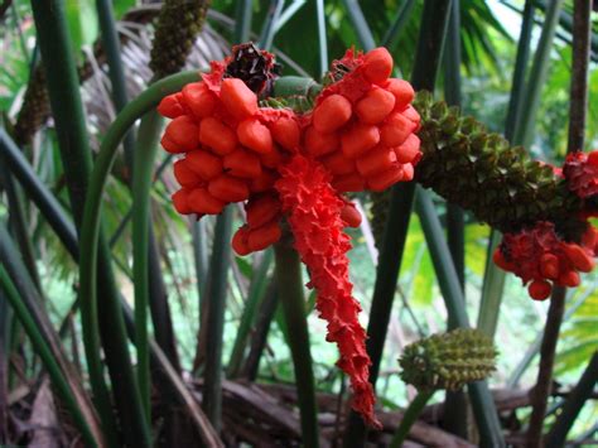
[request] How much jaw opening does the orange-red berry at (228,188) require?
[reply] 1.3 centimeters
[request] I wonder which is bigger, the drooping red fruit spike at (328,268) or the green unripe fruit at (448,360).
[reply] the drooping red fruit spike
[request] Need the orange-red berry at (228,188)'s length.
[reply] 2.0 centimeters
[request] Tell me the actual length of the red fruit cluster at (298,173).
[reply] 19.5 centimeters
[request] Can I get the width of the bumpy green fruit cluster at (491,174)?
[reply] 4.7 centimeters
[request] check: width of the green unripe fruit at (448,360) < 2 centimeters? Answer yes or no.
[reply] no
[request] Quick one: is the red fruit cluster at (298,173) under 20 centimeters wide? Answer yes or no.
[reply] yes
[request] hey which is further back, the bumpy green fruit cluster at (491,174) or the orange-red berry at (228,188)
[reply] the bumpy green fruit cluster
